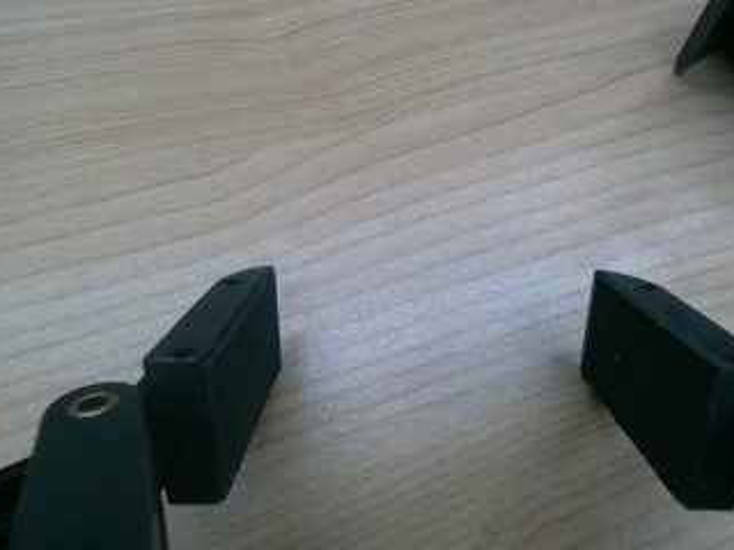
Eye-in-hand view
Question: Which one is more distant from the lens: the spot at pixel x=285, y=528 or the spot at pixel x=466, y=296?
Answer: The spot at pixel x=466, y=296

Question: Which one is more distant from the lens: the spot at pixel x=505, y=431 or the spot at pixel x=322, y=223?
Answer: The spot at pixel x=322, y=223

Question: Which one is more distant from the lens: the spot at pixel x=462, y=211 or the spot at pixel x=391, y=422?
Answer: The spot at pixel x=462, y=211

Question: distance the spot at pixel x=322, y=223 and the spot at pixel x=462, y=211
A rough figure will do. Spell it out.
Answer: Thirty-six millimetres

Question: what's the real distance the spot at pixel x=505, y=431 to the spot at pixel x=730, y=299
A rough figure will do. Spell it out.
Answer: Sixty-five millimetres

